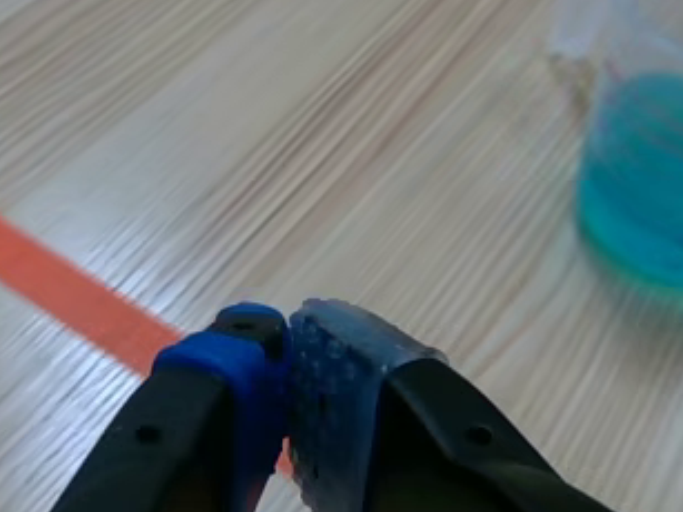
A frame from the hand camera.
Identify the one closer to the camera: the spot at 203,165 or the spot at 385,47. Of the spot at 203,165 and the spot at 385,47, the lower depth value goes to the spot at 203,165.
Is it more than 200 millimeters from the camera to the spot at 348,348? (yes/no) no
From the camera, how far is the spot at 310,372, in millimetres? The spot at 310,372 has a depth from the camera of 108 millimeters.
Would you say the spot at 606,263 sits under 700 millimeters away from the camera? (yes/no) yes
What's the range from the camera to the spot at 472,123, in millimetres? The camera depth at the spot at 472,123 is 347 millimeters.
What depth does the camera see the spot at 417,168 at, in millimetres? The distance from the camera to the spot at 417,168 comes out to 329 millimeters.
